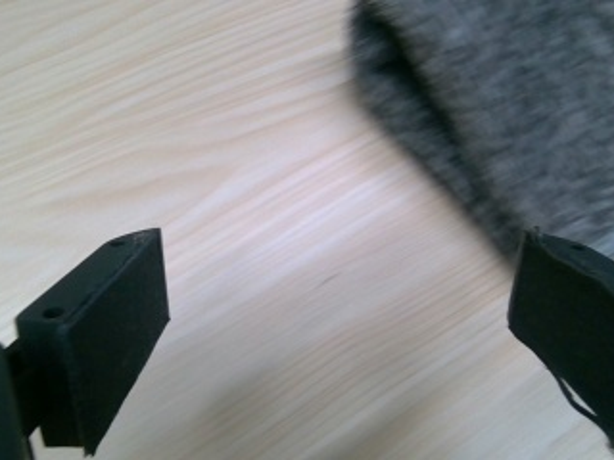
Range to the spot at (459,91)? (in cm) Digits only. 15.7
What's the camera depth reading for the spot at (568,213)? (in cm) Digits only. 14.4
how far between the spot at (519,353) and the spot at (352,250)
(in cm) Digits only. 6.1
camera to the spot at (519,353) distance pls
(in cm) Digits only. 12.8
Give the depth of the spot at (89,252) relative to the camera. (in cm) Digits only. 14.2
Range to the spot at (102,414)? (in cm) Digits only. 6.6
